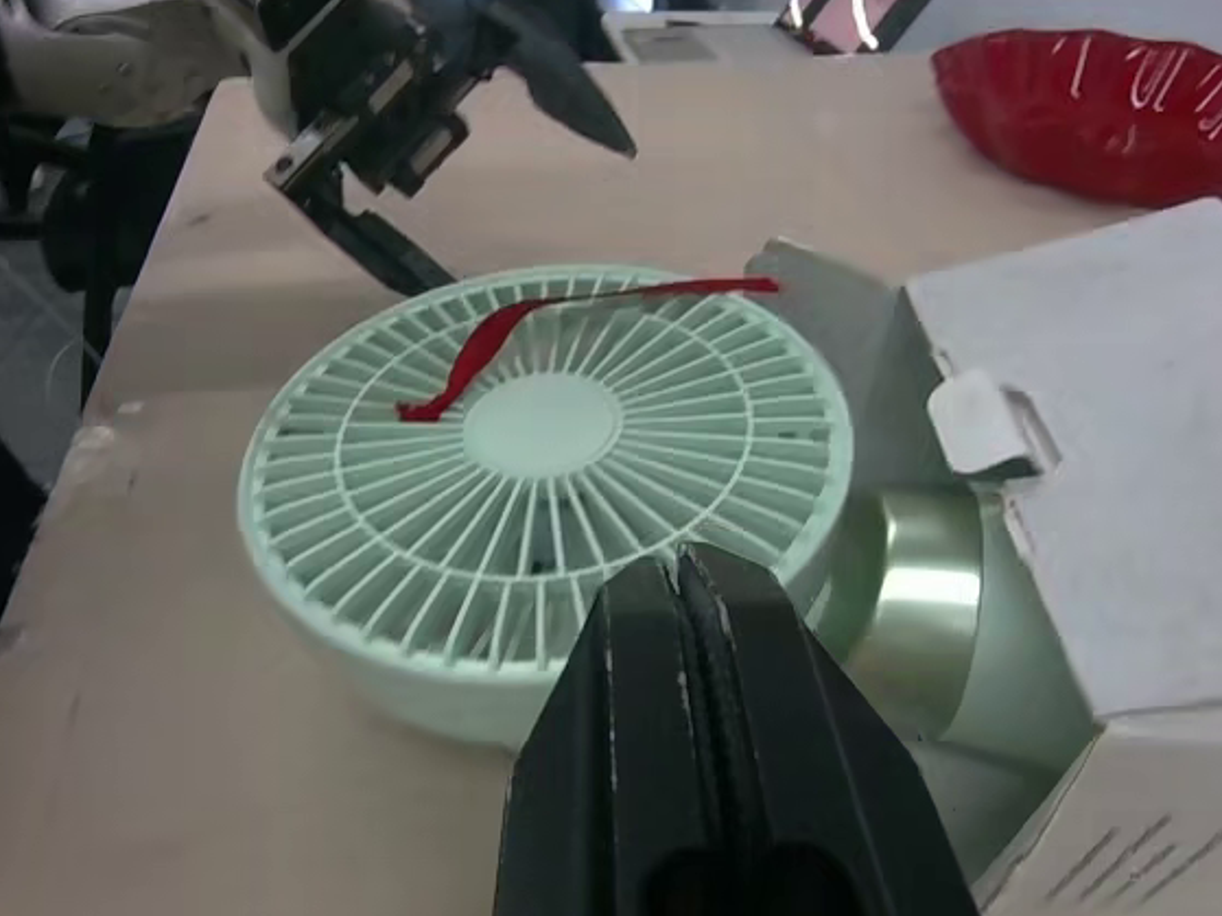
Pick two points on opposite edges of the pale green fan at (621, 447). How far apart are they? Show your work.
Physical size ≈ 12.2 cm
Endpoints: (282, 607), (816, 356)
Size in pixels = sqrt((816 - 282)^2 + (607 - 356)^2) = 590 px
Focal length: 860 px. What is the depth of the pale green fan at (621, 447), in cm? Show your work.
Depth = focal length * physical size / size in pixels = 860 * 12.2 / 590 = 17.8 cm
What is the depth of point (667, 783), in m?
0.060
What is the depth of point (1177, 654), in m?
0.125
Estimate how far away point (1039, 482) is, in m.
0.151
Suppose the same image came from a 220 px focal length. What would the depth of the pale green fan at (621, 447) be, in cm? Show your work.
Depth = focal length * physical size / size in pixels = 220 * 12.2 / 590 = 4.5 cm
